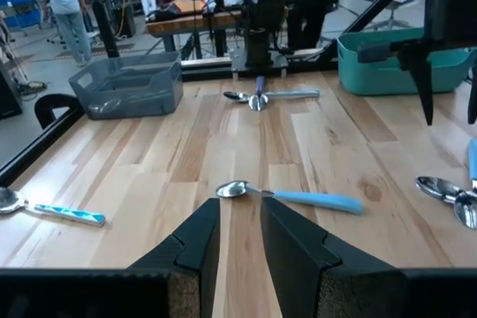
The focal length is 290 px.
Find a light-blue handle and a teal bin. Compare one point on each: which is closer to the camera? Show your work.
Light-blue handle: pixel (332, 201), depth ≈ 29.5 cm
Teal bin: pixel (371, 79), depth ≈ 48.1 cm
Compare the depths: 29.5 < 48.1
Closer to the camera: light-blue handle
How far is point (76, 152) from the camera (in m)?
0.46
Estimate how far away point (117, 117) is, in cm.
55.4
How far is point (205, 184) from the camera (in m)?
0.36
